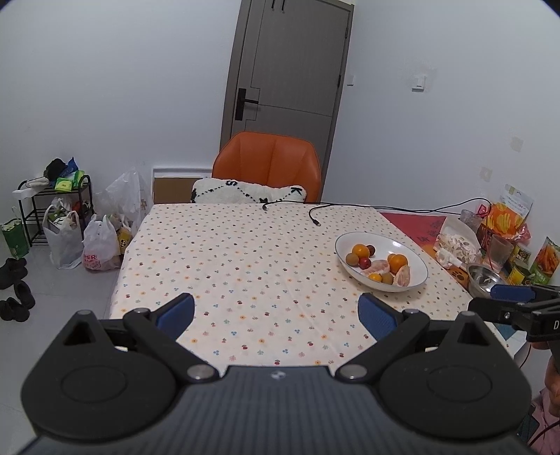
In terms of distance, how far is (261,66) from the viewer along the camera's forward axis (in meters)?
1.594

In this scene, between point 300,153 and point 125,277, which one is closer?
point 125,277

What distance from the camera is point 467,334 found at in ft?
0.245

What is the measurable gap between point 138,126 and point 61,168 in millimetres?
663

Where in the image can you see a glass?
(501, 249)

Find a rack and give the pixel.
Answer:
(36,216)

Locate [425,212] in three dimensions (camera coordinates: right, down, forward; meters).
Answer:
(0.642, -0.091, 1.009)

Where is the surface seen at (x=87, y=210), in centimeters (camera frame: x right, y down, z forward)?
(-139.0, -16.7, 152.1)

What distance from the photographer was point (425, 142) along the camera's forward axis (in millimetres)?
1140

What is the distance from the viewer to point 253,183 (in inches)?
43.55

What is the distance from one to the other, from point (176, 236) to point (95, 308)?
108.6 centimetres

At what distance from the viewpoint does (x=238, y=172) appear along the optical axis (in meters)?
1.151

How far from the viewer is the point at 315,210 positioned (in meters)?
0.793

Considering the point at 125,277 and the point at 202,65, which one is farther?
the point at 202,65

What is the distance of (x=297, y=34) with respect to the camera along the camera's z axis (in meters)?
1.527

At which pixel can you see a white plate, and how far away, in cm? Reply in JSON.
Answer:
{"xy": [415, 273], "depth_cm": 50.0}

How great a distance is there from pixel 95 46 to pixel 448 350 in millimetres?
2166

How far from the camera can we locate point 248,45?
4.878 feet

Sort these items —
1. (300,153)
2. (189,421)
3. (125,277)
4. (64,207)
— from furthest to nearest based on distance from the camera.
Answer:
(64,207) > (300,153) > (125,277) > (189,421)

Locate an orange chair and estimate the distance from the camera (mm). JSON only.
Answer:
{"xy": [268, 165], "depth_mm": 1175}

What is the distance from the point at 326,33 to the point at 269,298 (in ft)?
6.785
